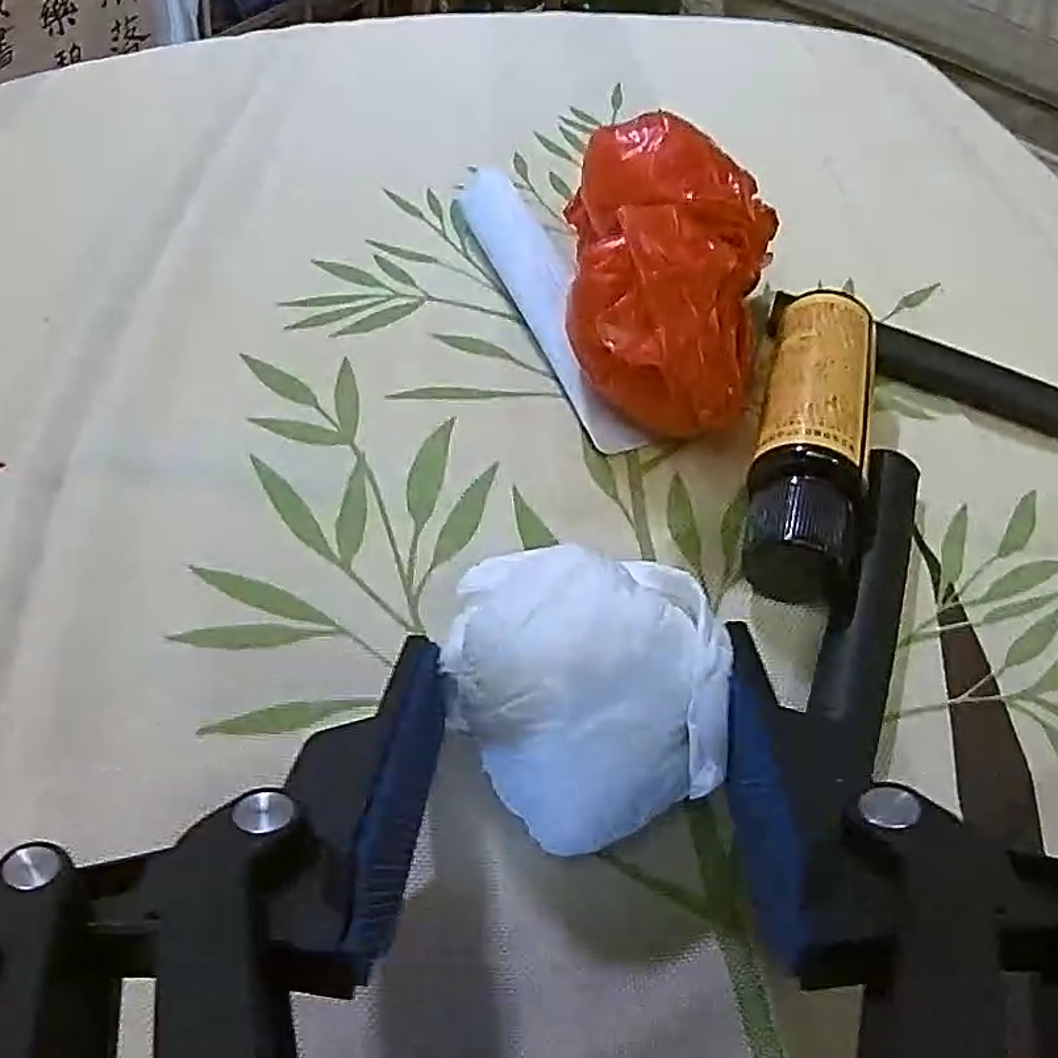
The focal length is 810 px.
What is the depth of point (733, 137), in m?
0.269
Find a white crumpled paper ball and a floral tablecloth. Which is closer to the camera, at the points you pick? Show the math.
White crumpled paper ball: at (584, 713), depth ≈ 10.2 cm
Floral tablecloth: at (38, 312), depth ≈ 18.8 cm
Comparison: 10.2 < 18.8
Closer: white crumpled paper ball
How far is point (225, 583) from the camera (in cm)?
14.0
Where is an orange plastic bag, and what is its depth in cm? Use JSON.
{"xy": [663, 279], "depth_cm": 14.6}
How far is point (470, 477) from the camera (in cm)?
16.1
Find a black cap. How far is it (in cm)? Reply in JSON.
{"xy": [800, 534], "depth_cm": 13.5}
